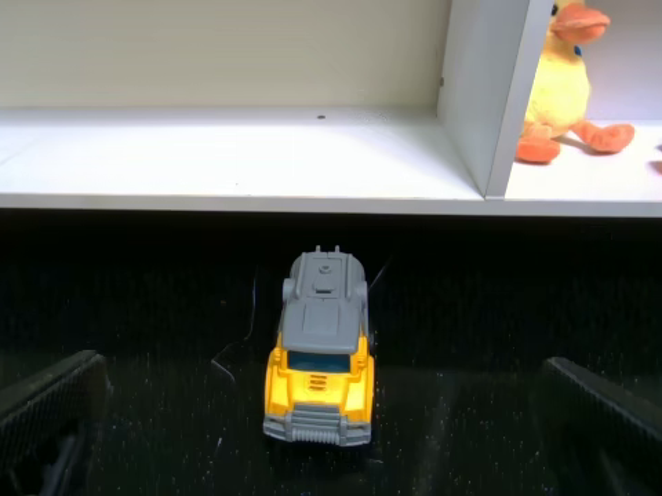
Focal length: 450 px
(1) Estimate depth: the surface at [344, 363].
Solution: Approximately 0.234 m
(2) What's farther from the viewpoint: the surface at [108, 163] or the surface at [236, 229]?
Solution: The surface at [236, 229]
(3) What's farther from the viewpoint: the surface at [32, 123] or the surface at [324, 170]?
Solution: The surface at [32, 123]
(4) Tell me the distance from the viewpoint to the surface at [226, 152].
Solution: Approximately 0.357 m
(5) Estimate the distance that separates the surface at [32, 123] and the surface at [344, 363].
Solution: Approximately 0.405 m
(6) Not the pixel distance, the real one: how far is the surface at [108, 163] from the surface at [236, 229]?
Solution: Approximately 0.139 m
